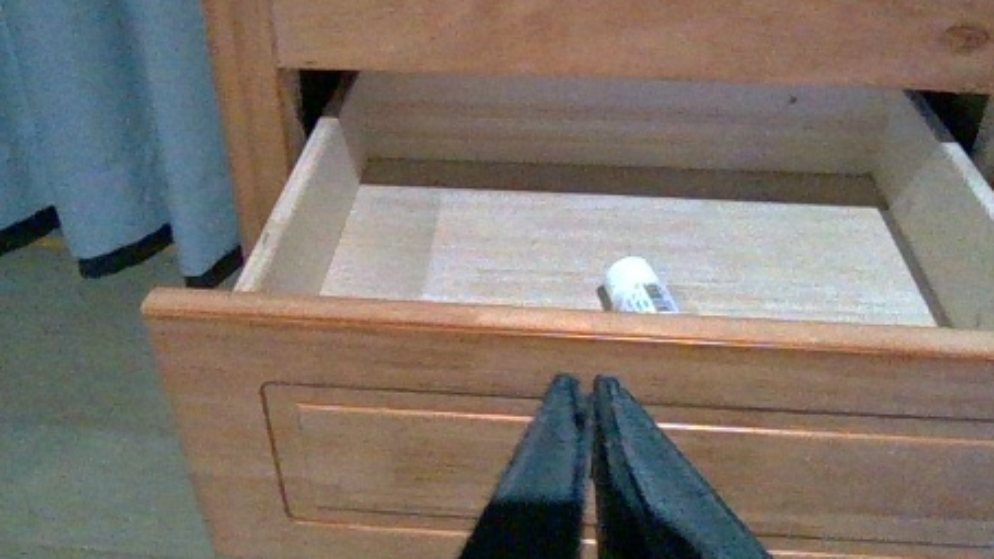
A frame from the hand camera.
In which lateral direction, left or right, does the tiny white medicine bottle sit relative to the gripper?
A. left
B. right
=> B. right
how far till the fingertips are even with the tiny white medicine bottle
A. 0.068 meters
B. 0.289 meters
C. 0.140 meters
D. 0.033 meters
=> B. 0.289 meters
